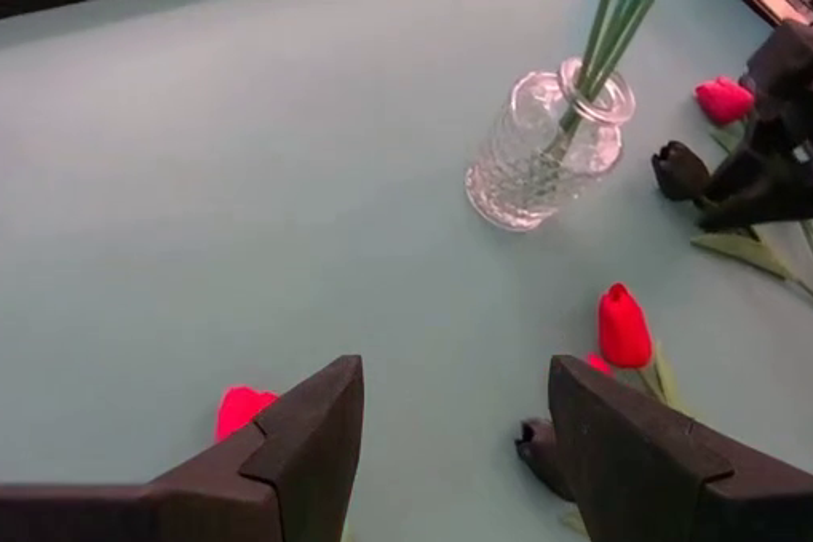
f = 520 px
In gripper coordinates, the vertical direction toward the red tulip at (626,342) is down.
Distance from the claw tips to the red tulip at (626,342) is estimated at 22.2 centimetres.
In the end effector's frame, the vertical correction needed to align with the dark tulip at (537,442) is 10.1 centimetres down.
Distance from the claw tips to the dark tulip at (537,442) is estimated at 16.4 centimetres.
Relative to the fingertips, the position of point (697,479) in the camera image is lower.
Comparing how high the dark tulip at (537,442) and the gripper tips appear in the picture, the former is lower.
